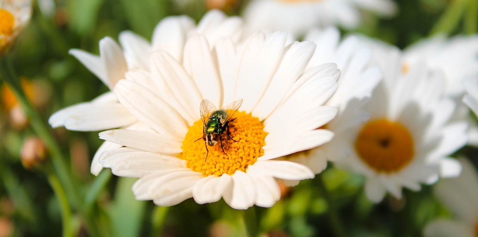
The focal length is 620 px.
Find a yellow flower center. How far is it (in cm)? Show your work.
Pixel: (231, 148)
Edge pixels: (182, 158), (266, 134)
Size in the image = sqrt((266 - 182)^2 + (158 - 134)^2) = 87 px
Actual size ≈ 1.4 cm
Distance from the camera = focal length * actual size / size in the image = 620 * 1.4 / 87 = 10.0 cm
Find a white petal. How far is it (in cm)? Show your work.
Pixel: (137, 162)
Edge pixels: (99, 160), (185, 163)
Size in the image = sqrt((185 - 99)^2 + (163 - 160)^2) = 86 px
Actual size ≈ 1.2 cm
Distance from the camera = focal length * actual size / size in the image = 620 * 1.2 / 86 = 8.7 cm
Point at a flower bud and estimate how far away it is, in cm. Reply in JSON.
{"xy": [33, 153], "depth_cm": 11.5}
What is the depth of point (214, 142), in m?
0.095
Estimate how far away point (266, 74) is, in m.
0.098
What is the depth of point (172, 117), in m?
0.100
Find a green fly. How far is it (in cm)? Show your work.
Pixel: (217, 121)
Edge pixels: (206, 158), (239, 98)
Size in the image = sqrt((239 - 206)^2 + (158 - 98)^2) = 68 px
Actual size ≈ 1.1 cm
Distance from the camera = focal length * actual size / size in the image = 620 * 1.1 / 68 = 10.0 cm
